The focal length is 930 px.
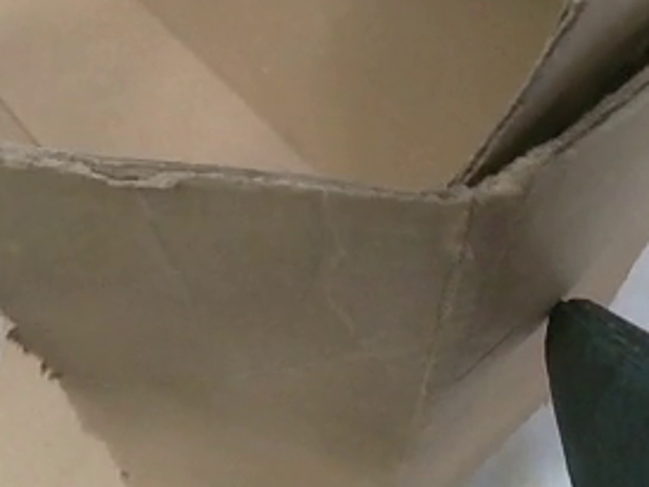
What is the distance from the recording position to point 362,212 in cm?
9.5

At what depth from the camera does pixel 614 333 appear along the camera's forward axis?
0.420ft

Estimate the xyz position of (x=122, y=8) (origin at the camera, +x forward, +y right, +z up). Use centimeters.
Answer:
(32.7, -7.2, 8.4)

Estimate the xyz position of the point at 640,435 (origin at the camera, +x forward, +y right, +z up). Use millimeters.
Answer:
(115, 38, -23)

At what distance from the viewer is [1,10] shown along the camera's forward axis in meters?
0.335

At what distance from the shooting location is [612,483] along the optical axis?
125mm

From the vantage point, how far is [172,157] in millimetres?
307

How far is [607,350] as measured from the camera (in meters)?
0.127

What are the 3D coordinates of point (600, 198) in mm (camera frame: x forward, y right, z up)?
(126, 37, 6)

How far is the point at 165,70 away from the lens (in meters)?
0.317

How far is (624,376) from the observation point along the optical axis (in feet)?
0.397

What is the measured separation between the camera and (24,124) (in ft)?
1.048
